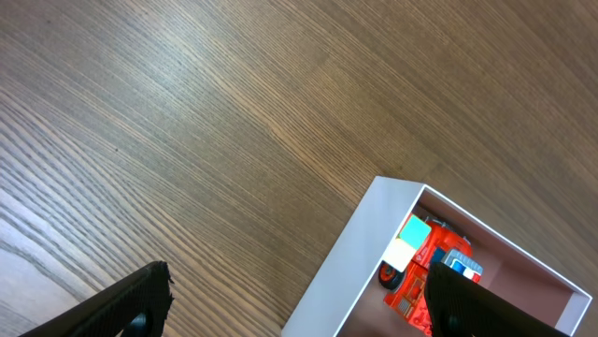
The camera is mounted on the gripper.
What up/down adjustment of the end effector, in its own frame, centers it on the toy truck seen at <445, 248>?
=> Down: 124 mm
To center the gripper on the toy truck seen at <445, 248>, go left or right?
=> Right
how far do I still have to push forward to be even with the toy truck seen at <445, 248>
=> Roughly 157 mm
